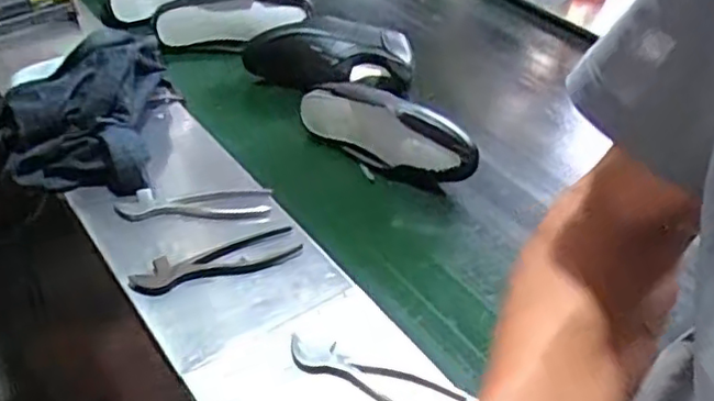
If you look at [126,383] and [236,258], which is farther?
[126,383]

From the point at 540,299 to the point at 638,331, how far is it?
57 mm

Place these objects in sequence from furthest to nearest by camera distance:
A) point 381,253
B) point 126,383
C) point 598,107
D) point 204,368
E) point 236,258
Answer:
point 126,383, point 381,253, point 236,258, point 204,368, point 598,107

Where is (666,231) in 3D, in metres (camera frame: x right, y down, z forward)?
(0.171, 0.017, 0.387)

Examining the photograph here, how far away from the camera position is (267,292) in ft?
2.67

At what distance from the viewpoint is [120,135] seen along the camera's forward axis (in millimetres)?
962

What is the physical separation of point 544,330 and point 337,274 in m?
0.49

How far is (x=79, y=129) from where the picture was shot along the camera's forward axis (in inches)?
37.08

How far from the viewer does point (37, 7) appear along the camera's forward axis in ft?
4.22

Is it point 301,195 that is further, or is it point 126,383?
point 126,383

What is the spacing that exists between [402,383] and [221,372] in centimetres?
18.8

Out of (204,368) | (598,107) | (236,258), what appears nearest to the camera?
(598,107)

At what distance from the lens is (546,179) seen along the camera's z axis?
1061 millimetres

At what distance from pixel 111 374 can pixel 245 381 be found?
89.5 cm

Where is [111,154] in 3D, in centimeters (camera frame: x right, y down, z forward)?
(-32.5, -6.1, 93.4)

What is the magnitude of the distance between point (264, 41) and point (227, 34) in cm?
10.5

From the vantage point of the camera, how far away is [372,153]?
101.3 cm

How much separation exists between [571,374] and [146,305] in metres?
0.55

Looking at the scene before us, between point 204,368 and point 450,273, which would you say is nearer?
point 204,368

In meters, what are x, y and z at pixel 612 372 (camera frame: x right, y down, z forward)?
(0.133, 0.090, 0.363)

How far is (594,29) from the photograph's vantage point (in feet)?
4.99

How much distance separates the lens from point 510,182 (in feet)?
3.41

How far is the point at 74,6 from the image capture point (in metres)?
1.28
